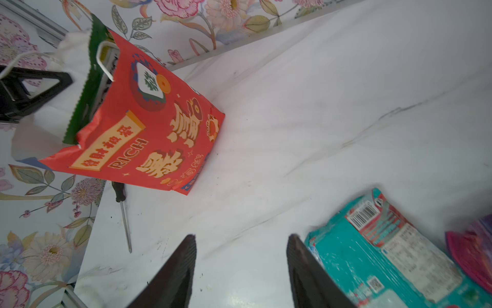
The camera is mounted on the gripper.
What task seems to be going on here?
Probably packing packets into a red bag
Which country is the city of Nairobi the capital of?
Nairobi is the capital of Kenya.
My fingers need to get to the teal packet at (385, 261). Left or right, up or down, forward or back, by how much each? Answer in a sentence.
The hand-frame displacement from the fingertips to the teal packet at (385, 261) is 17.0 cm right, 11.2 cm down and 5.8 cm forward.
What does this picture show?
It shows a red bag with gold lettering and a green packet on a white marbled surface, seen from above two dark gripper fingers.
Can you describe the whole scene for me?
A red paper bag with gold lettering is tilted over at the upper left of a white marbled surface, with a dark gripper reaching in at its edge. A green packet with a barcode lies at the lower right, next to part of a purple item. Floral-patterned material runs along the top and left side, and two dark gripper fingers show at the bottom.
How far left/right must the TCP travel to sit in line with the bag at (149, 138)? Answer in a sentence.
The off-center distance of the bag at (149, 138) from the gripper centerline is 12.2 cm left.
